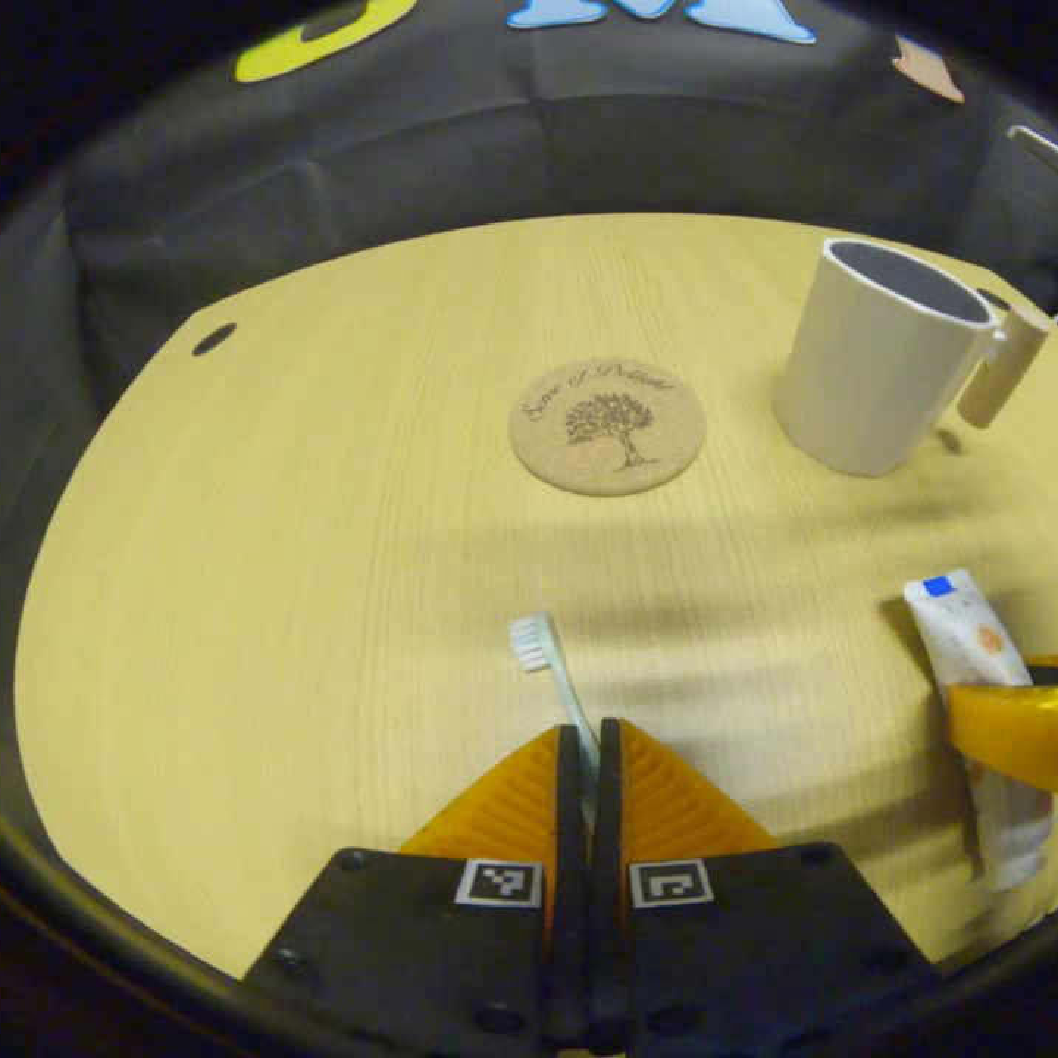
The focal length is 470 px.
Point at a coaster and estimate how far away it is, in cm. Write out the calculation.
Position in the image: (606, 416)
Edge pixels: (510, 426), (704, 426)
Size in the image = 704 - 510 = 194 px
Real size ≈ 10.4 cm
Depth = focal length × real size / size in the image = 470 × 10.4 / 194 = 25.2 cm
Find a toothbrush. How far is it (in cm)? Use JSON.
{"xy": [534, 634], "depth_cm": 18.5}
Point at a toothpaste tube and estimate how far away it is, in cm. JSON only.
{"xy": [964, 637], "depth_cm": 14.3}
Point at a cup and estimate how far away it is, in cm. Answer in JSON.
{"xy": [900, 328], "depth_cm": 13.4}
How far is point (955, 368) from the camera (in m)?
0.14
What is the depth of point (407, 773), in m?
0.16
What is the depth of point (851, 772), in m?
0.15
